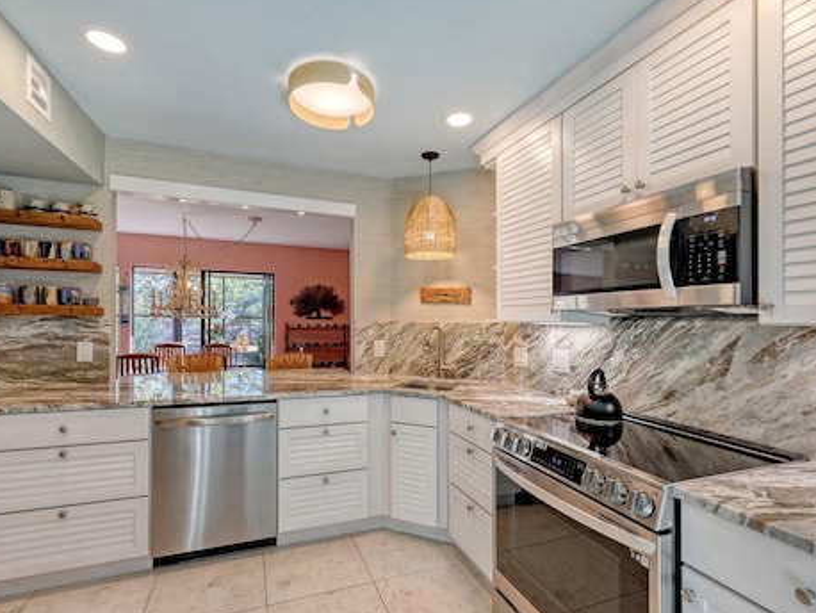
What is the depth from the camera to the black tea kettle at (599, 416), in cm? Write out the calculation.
Opposite edges: (588, 375), (621, 438)
Physical size across the line of sight ≈ 28.6 cm
Size in pixels = √((621 - 588)² + (438 - 375)²) = 71 px
Focal length ≈ 450 px
Distance = focal length · physical size / size in pixels = 450 · 28.6 / 71 = 181.3 cm
